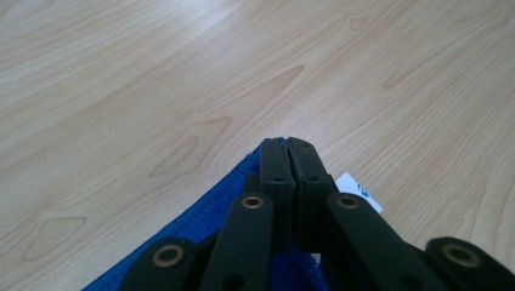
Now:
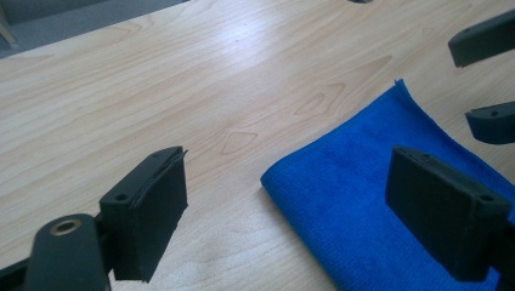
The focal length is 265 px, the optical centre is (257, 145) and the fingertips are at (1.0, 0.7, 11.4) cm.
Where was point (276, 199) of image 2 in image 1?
out of view
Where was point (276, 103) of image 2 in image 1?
[124, 161]
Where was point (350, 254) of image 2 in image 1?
out of view
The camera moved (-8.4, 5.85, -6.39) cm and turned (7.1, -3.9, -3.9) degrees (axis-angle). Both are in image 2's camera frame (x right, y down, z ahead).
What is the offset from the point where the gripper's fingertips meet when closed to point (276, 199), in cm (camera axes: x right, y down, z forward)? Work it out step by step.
In image 1: out of view, so can't triangulate
Estimated depth ~ 16.8 cm
Right of the camera = (x - centre x) * depth / focal length = (276 - 257) * 16.8 / 265 = 1.2 cm
Down from the camera = (y - centre y) * depth / focal length = (199 - 145) * 16.8 / 265 = 3.4 cm
Offset = (right, down, depth) - fingertips = (1.2, 3.4, 16.8) - (1.0, 0.7, 11.4) = (0.2, 2.7, 5.4) cm
If I closed now, would that point be between the fingertips? no
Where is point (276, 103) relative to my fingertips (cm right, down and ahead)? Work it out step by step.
In image 1: (124, 161)
Lens distortion: small
Without the rotation = (124, 161) rotated by (-7.1, 3.9, 3.9) degrees = (142, 185)
Parallax in x = 142 - 276 = -134 px
Pixels from centre = 142 - 257 = -115 px
Depth = (focal length * move right - pixels from centre * move ahead) / parallax = (265 * (-8.4) - (-115) * (-6.39)) / (-134) = (-2226 - 734.85) / (-134) = -2960.85 / (-134) = 22.1 cm
Right of the camera = (x - centre x) * depth / focal length = (276 - 257) * 22.1 / 265 = 1.6 cm
Down from the camera = (y - centre y) * depth / focal length = (103 - 145) * 22.1 / 265 = -3.5 cm
Offset = (right, down, depth) - fingertips = (1.6, -3.5, 22.1) - (1.0, 0.7, 11.4) = (0.6, -4.2, 10.7) cm
If I closed now, would that point be between the fingertips? no
